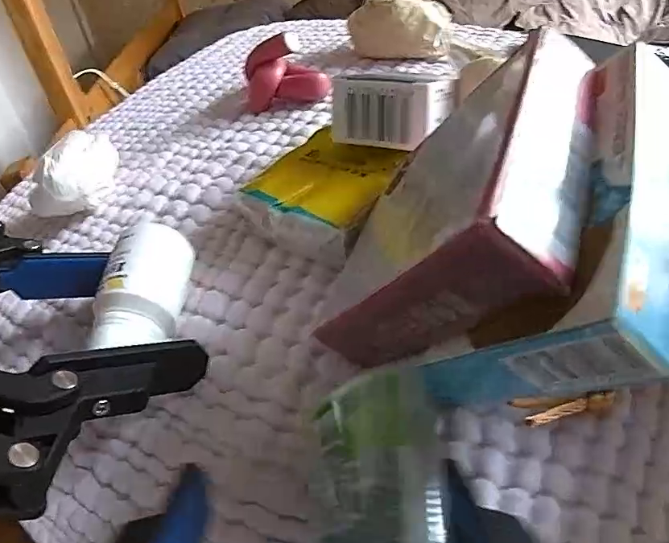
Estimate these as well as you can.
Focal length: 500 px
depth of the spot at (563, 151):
4 inches.
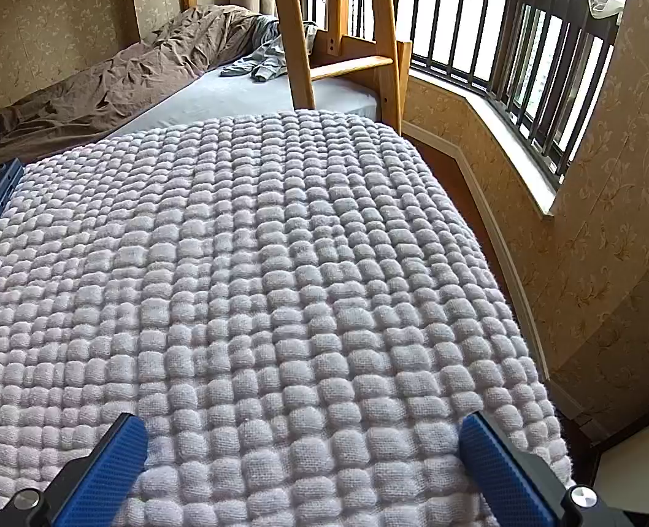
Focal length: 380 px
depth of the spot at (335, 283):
6 inches.
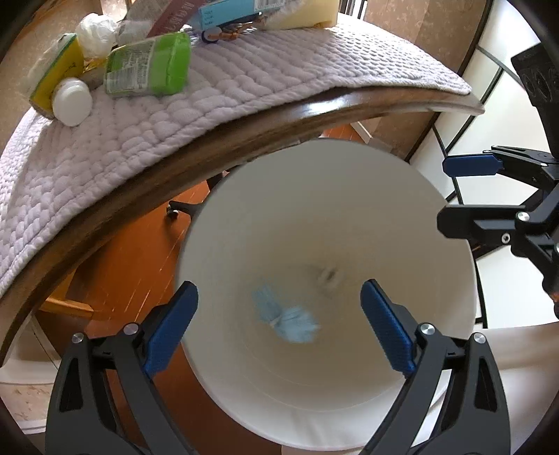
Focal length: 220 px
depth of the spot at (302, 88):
3 inches.
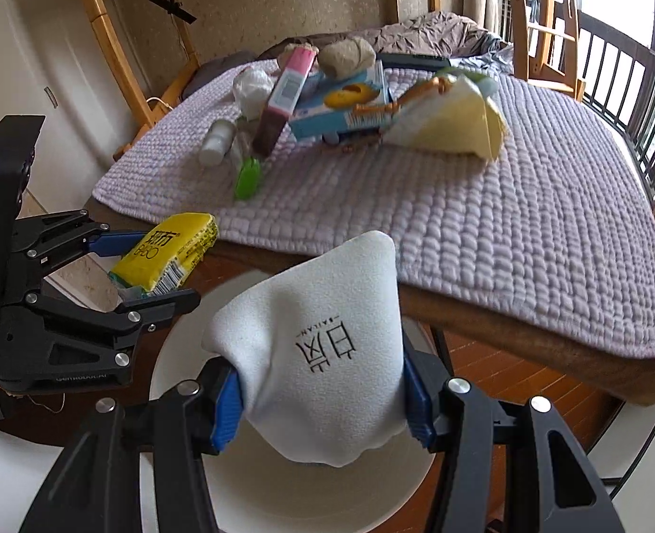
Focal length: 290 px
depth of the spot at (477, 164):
9 inches.
